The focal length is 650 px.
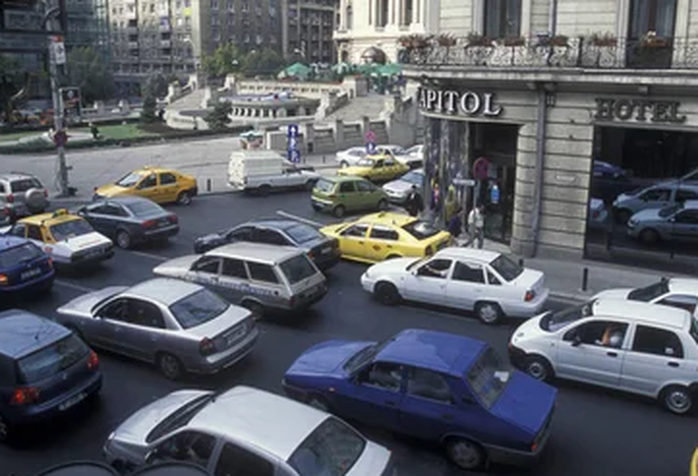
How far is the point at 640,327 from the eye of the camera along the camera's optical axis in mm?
10126

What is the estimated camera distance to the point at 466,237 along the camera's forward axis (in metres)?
21.0

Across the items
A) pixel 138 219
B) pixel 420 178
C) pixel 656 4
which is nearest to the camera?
pixel 656 4

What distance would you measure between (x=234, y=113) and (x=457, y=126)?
1423 inches

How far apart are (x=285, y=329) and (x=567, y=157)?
9.65 m

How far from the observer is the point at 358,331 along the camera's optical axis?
13.7 metres

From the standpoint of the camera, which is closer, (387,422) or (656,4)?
(387,422)

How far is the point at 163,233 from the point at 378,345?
11.6 m

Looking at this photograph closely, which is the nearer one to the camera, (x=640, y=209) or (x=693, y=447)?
(x=693, y=447)

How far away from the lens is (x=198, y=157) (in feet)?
131

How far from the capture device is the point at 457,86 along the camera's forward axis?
64.4 feet

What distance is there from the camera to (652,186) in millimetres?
18570

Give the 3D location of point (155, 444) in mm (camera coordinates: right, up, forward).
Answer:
(-2209, -2357, 7866)

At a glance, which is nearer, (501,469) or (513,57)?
(501,469)

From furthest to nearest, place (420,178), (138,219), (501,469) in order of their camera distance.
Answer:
(420,178) > (138,219) > (501,469)

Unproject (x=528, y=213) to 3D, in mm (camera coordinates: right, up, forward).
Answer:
(5404, 734, 19045)

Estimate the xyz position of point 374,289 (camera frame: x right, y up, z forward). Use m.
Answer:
(0.62, -1.19, 15.43)

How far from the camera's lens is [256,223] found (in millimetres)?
17627

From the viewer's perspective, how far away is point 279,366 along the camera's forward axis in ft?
39.8

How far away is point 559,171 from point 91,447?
1384 cm

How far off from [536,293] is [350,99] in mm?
38788

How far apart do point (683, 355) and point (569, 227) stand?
29.9 feet

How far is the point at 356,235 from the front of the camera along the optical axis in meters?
18.3
